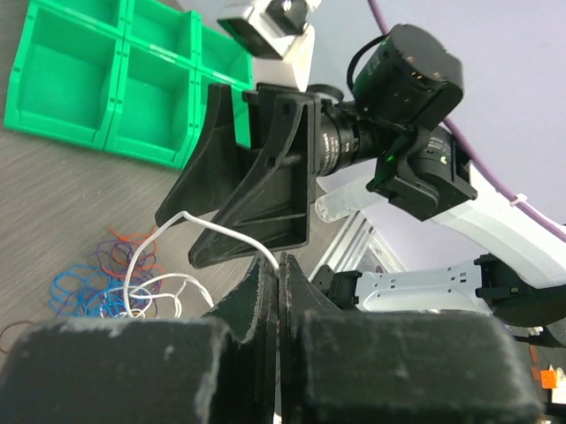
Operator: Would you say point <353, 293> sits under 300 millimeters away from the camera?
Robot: nope
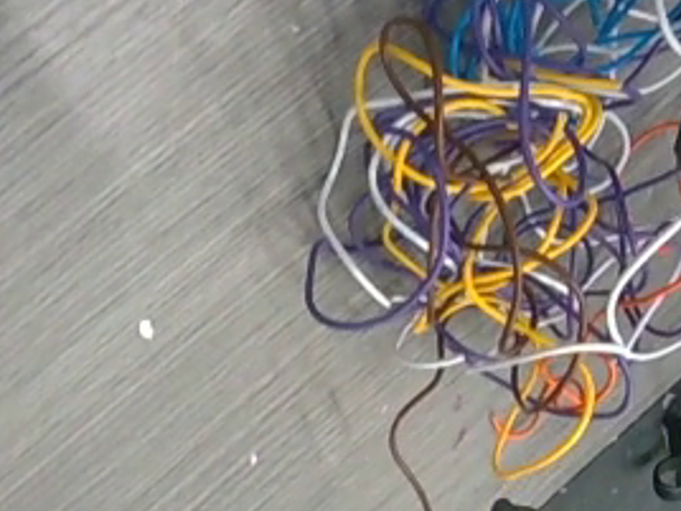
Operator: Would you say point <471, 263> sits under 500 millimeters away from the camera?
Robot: yep
